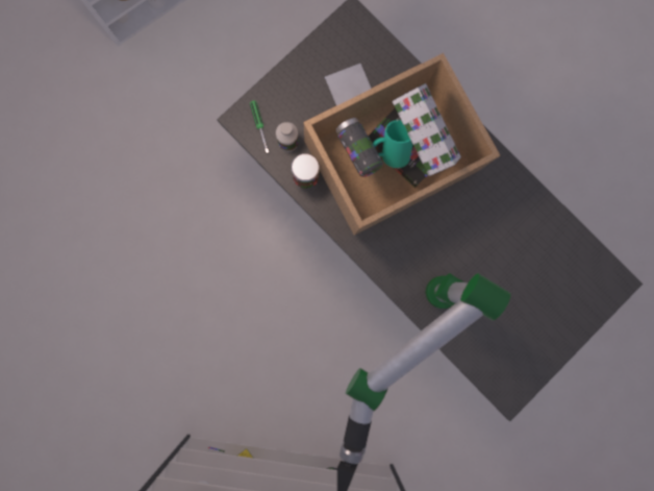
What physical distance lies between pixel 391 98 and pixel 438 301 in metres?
0.572

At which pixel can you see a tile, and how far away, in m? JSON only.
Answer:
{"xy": [348, 83], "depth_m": 1.527}

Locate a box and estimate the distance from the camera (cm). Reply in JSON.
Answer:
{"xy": [427, 129], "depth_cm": 130.6}

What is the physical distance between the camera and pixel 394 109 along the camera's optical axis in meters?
1.489

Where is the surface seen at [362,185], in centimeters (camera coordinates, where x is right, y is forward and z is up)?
(10.1, 150.5, 16.9)

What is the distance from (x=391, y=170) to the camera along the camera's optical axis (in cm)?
151.1

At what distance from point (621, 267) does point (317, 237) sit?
114.4 centimetres

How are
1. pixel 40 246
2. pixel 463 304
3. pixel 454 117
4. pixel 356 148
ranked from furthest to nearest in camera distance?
pixel 40 246, pixel 454 117, pixel 356 148, pixel 463 304

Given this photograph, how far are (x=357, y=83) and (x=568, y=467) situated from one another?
1.768m

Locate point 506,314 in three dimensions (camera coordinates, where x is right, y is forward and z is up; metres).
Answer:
(0.497, 1.490, -0.190)

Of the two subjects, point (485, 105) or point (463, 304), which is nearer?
point (463, 304)

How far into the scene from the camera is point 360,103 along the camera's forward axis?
138.6 cm

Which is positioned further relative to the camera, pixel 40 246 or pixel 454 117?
pixel 40 246

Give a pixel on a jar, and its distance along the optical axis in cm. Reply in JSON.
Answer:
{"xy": [359, 147], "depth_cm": 134.8}

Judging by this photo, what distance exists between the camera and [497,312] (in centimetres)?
106.8

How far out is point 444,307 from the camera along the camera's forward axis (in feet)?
4.762

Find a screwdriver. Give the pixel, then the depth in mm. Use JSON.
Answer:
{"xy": [258, 120], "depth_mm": 1494}

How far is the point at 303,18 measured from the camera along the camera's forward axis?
2329 millimetres

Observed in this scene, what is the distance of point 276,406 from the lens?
2.191 metres

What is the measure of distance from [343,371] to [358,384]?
1.043 meters

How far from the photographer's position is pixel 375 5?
2.343 metres
